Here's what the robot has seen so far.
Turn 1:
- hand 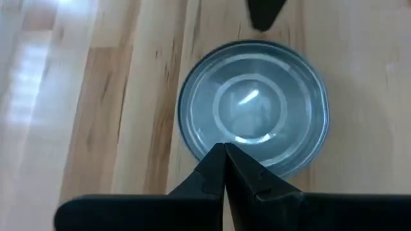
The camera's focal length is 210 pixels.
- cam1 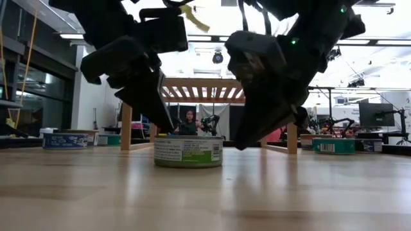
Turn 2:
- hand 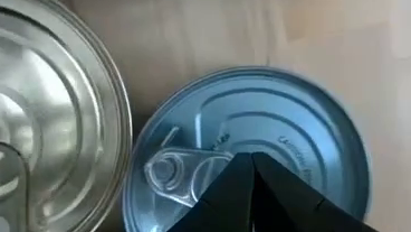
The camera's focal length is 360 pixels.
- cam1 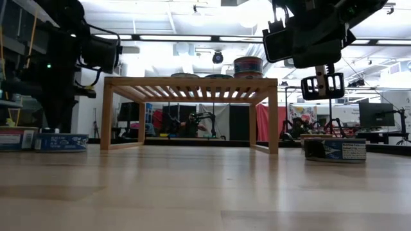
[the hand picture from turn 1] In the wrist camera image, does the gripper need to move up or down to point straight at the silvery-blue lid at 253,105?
Up.
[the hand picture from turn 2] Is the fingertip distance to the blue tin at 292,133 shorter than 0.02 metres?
no
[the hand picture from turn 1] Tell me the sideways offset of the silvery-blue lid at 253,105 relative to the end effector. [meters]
About 0.018 metres to the right, I think.
